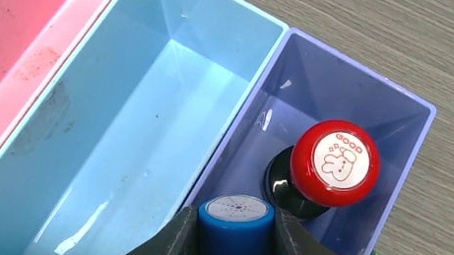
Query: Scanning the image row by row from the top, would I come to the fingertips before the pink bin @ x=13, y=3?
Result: no
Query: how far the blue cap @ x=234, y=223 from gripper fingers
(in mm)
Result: 25 millimetres
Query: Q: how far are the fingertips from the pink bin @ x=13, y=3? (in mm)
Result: 176 millimetres
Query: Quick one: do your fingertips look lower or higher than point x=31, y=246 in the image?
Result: higher
